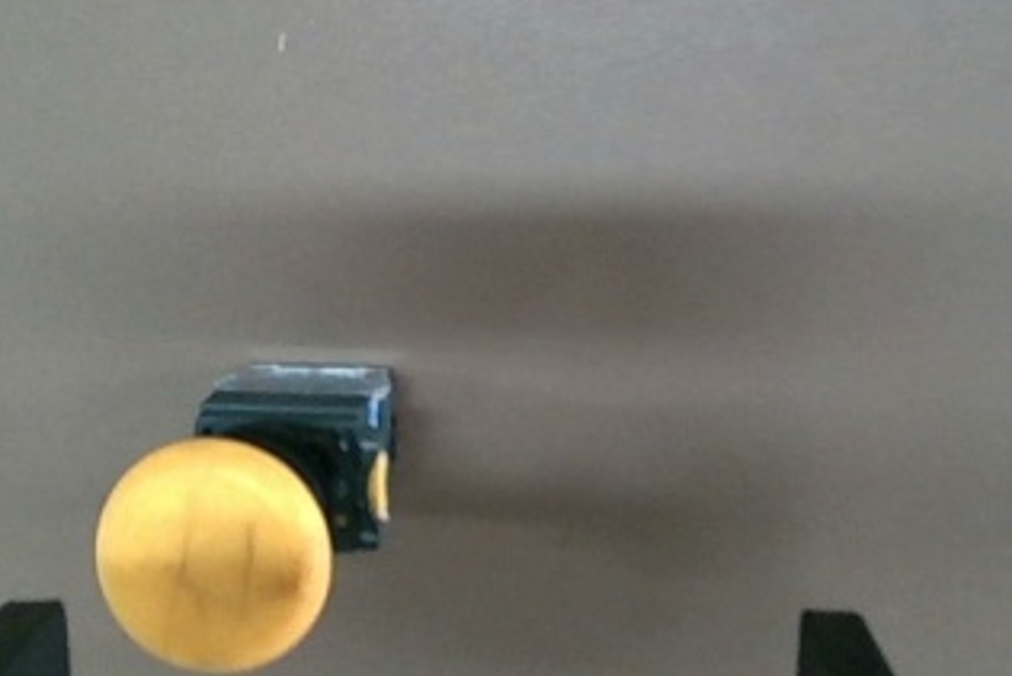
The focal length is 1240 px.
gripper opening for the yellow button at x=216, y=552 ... 38 millimeters
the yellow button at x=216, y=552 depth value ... 198 millimeters
